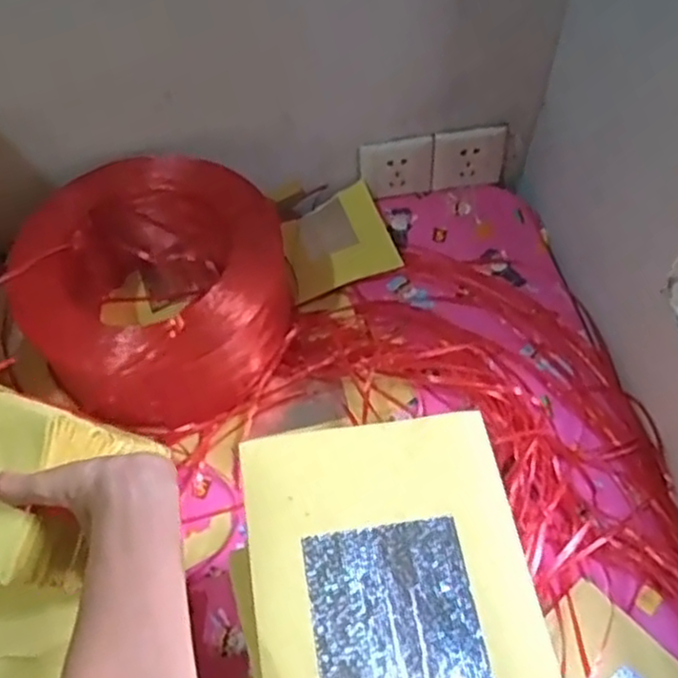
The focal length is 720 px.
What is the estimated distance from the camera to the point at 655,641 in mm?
586

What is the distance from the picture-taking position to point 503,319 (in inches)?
31.02

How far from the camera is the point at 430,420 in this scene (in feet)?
1.522

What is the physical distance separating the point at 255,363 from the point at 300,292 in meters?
0.109

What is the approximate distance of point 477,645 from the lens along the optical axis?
40.1cm

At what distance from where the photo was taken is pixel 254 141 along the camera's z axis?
85.6cm

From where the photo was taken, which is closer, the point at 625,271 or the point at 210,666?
the point at 210,666

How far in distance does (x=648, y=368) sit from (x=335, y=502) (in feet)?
1.304

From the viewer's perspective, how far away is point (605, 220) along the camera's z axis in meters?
0.715

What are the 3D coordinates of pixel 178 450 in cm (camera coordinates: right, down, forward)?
(-15.6, 10.9, 70.2)

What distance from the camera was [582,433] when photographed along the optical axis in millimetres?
706

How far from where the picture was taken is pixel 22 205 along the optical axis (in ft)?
2.684

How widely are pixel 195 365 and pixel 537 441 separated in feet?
1.107

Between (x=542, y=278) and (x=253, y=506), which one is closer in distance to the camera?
(x=253, y=506)

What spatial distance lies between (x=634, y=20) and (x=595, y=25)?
0.179 ft

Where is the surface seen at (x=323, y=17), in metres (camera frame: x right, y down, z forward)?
(-0.017, -0.343, 0.772)

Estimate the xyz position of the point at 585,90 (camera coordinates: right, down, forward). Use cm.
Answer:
(23.5, -23.6, 69.0)

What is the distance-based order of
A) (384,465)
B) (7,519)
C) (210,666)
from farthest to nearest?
1. (210,666)
2. (7,519)
3. (384,465)

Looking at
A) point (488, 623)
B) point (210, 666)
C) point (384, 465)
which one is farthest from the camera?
point (210, 666)

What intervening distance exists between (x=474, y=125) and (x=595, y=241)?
21.5cm

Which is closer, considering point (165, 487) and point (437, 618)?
point (437, 618)

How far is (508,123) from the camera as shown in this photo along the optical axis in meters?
0.858

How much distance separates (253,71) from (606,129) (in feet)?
1.276
